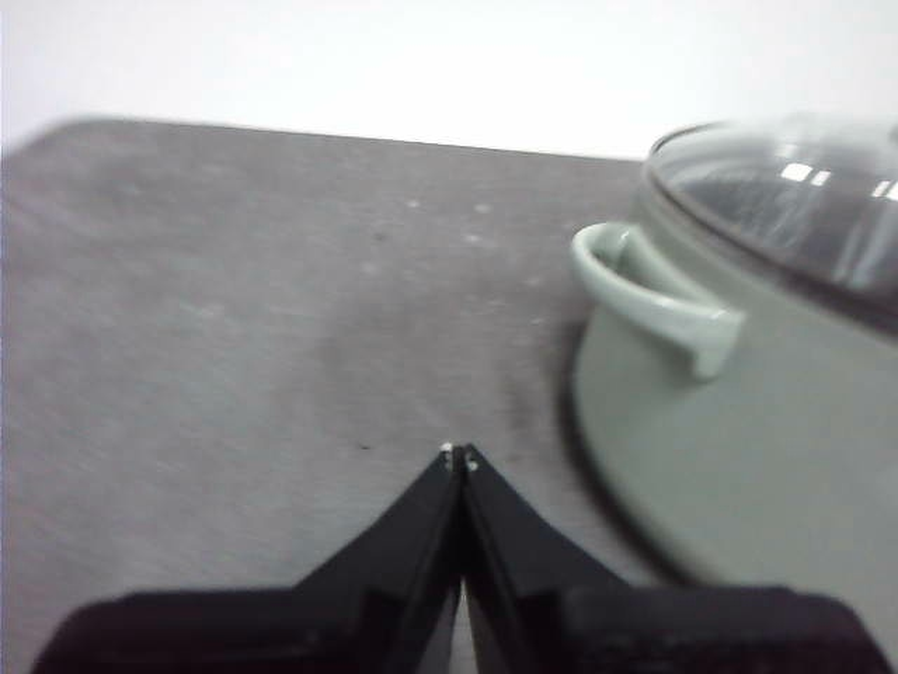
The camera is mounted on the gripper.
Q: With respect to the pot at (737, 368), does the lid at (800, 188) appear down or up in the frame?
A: up
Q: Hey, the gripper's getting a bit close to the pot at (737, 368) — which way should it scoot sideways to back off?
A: left
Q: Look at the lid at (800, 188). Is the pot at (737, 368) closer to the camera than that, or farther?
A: closer
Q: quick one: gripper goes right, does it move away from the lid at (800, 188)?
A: nope
